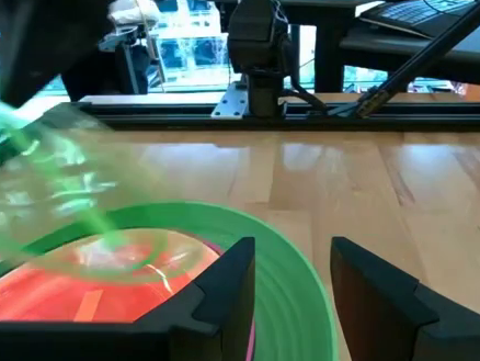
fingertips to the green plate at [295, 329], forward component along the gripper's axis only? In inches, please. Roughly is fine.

3 in

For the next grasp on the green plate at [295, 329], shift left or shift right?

Right

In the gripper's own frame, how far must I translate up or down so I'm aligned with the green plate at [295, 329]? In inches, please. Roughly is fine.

4 in down

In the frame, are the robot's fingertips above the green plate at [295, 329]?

Yes

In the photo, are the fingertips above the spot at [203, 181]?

No

